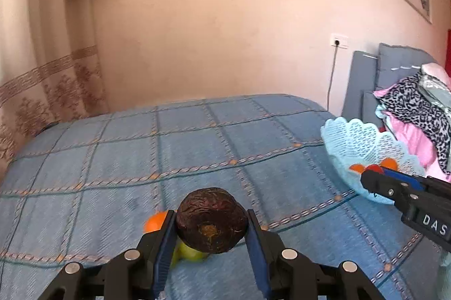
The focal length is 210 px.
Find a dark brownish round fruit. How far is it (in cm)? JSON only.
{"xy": [211, 222], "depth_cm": 10.1}
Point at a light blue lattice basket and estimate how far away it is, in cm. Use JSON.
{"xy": [353, 142], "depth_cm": 33.3}
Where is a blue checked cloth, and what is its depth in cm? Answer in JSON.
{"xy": [81, 190], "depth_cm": 27.3}
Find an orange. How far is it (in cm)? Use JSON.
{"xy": [359, 166], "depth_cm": 25.1}
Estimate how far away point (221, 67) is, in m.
1.08
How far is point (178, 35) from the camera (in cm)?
93.2
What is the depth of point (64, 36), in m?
0.49
